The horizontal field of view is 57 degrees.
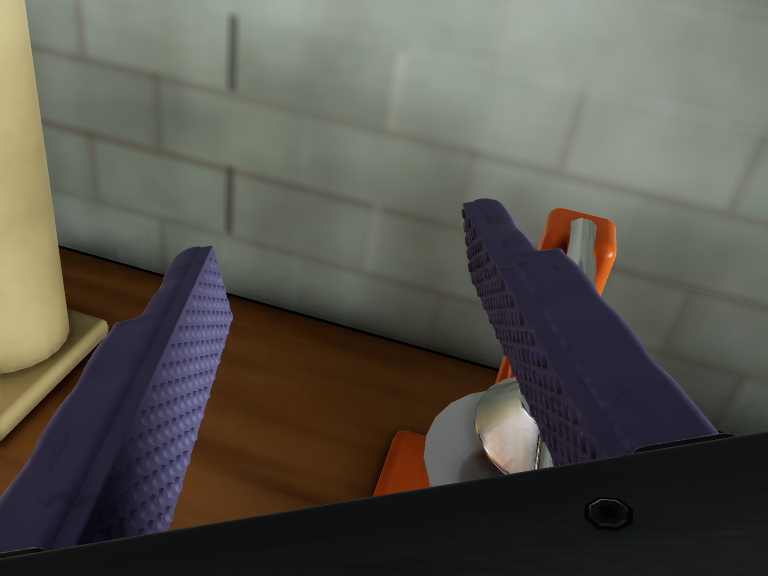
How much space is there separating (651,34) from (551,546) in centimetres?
54.8

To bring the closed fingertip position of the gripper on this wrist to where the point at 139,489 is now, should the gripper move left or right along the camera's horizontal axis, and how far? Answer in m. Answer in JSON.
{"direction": "left", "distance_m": 0.030}

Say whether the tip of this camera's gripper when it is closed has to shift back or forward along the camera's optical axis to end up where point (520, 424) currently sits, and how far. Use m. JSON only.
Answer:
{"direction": "forward", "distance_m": 0.119}

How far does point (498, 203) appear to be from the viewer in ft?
0.65

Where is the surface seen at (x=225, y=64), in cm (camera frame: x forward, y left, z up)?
(63.7, 14.3, 20.1)

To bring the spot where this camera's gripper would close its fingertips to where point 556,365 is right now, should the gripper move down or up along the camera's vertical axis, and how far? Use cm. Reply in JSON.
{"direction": "down", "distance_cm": 2.1}

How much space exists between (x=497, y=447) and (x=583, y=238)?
149mm

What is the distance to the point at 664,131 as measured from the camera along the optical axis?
22.44 inches

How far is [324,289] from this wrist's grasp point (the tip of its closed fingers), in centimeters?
53.6

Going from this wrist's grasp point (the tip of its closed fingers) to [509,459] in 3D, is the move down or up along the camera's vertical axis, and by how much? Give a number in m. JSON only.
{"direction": "down", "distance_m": 0.087}

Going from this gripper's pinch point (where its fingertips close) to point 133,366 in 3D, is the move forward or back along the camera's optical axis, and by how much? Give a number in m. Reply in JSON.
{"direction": "back", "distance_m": 0.068}

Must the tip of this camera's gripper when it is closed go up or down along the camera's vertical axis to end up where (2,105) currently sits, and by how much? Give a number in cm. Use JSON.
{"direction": "up", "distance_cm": 11.9}

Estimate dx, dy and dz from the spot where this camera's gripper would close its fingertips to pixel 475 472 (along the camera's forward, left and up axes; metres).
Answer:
(0.144, -0.057, -0.100)

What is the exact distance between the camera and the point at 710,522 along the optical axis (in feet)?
0.22

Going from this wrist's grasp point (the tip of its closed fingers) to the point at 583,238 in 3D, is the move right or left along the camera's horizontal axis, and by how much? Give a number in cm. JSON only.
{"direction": "right", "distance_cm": 12.9}

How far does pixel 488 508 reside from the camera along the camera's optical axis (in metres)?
0.07

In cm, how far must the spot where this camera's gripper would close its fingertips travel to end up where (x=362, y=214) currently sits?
47.9

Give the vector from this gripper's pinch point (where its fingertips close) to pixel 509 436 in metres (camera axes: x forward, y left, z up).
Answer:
(0.120, -0.070, -0.077)

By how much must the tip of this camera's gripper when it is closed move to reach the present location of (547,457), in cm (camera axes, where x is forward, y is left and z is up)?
(7.9, -7.8, -7.7)
